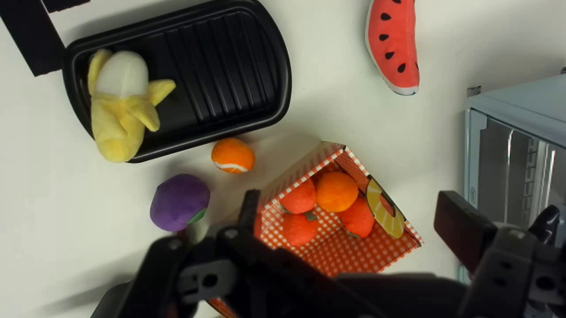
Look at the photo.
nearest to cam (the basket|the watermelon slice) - The watermelon slice.
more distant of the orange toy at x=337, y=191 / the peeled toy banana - The orange toy.
